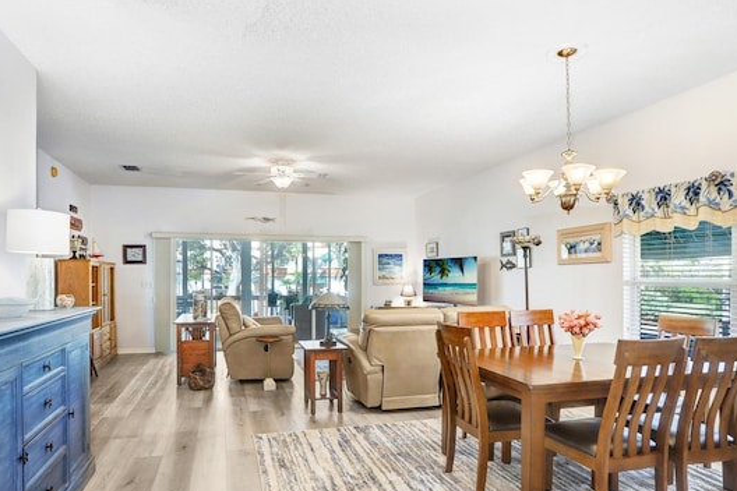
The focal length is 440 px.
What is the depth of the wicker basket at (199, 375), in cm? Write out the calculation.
Edge pixels: (187, 377), (214, 377)
Actual size ≈ 29.8 cm
Size in the image = 214 - 187 = 27 px
Depth = focal length * actual size / size in the image = 440 * 29.8 / 27 = 485.6 cm
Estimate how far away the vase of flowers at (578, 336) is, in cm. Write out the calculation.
Edge pixels: (578, 310), (578, 359)
Actual size ≈ 30.6 cm
Size in the image = 359 - 310 = 49 px
Depth = focal length * actual size / size in the image = 440 * 30.6 / 49 = 274.8 cm
